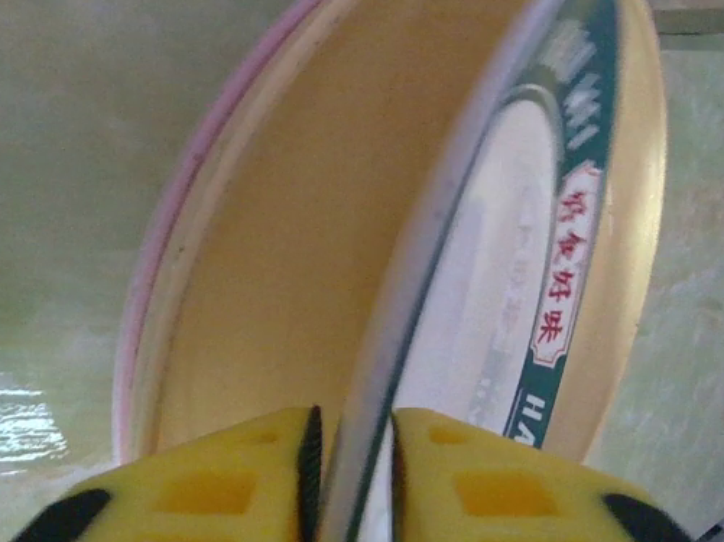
Q: L/R offset to the yellow-orange plate at <320, 179> from the tips in centimeters? Round it. Digits only. Count right as positive.
A: -1
Q: After a 20 centimetres push forward along its pointing axis, is the end effector still shy of the teal-rimmed plate at <486, 297>? (yes/no)
A: No
Q: Along the tool's pointing axis, how far past the tip is the yellow-orange plate at <320, 179> in centimeters? Round it. Digits only.
A: 5
Q: pointing line of jaws within 2 centimetres of the teal-rimmed plate at <486, 297>
(yes/no)
A: No
